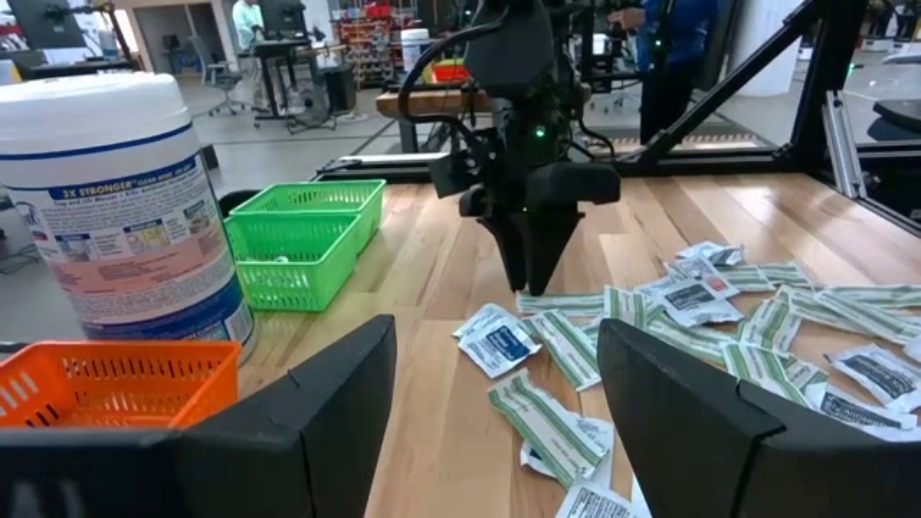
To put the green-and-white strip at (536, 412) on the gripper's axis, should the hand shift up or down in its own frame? Down
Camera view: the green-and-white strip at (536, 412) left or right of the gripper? Right
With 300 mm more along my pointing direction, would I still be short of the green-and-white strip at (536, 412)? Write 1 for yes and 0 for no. 0
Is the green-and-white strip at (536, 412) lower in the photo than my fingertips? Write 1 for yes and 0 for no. 1
